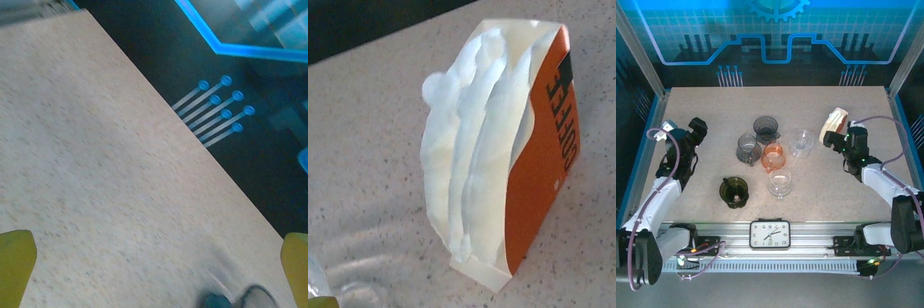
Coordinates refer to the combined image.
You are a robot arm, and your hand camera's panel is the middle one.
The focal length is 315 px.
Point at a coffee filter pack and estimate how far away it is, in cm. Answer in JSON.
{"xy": [498, 161], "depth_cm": 16.5}
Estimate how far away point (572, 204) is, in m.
0.23
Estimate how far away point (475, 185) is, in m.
0.17
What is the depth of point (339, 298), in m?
0.25
